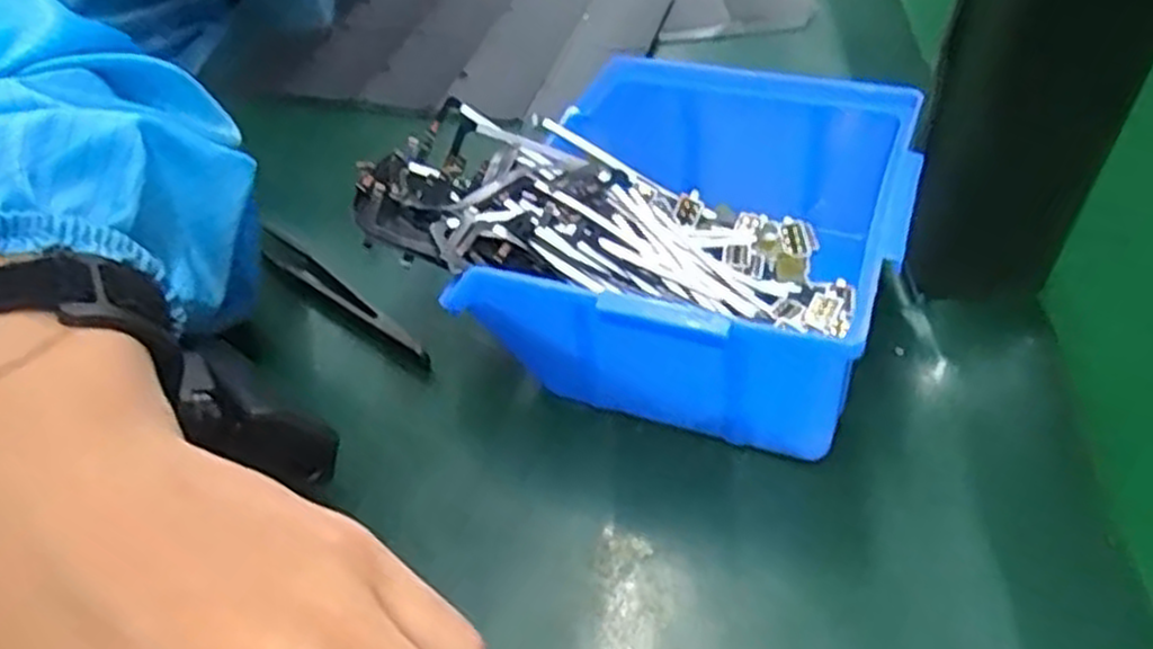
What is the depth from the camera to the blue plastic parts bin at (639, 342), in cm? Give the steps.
Edges: (440, 292), (846, 399)
Actual size across the view ≈ 14.8 cm
Apparent size = √((846 − 440)² + (399 − 292)²) = 420 px
Focal length ≈ 860 px
Depth = focal length × actual size ÷ apparent size = 860 × 14.8 ÷ 420 = 30.3 cm
